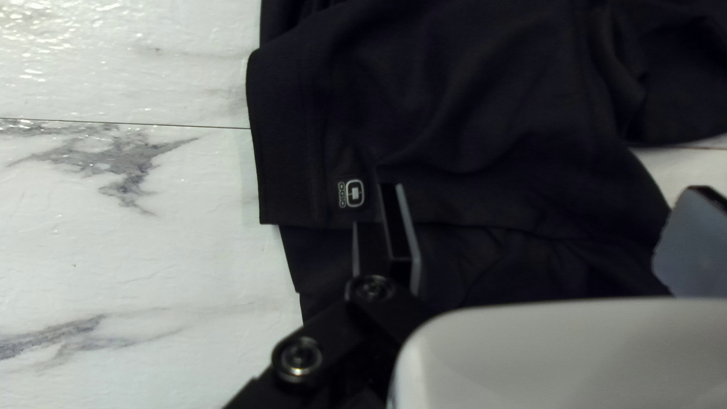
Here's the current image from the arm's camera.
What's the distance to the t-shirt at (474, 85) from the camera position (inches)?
I'd estimate 9.9in.
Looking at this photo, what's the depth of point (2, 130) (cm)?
Estimated at 25.4cm.
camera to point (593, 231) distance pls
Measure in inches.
About 12.1in from the camera.
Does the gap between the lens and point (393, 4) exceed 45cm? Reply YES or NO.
NO.
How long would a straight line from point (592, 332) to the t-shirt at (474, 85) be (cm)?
Around 19.4cm, point to point.
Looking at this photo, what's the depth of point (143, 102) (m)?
It's 0.262m away.
